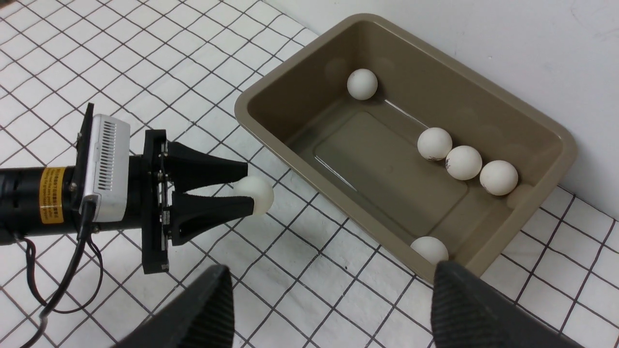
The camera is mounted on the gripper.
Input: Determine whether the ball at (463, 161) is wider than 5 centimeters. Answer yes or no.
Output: No.
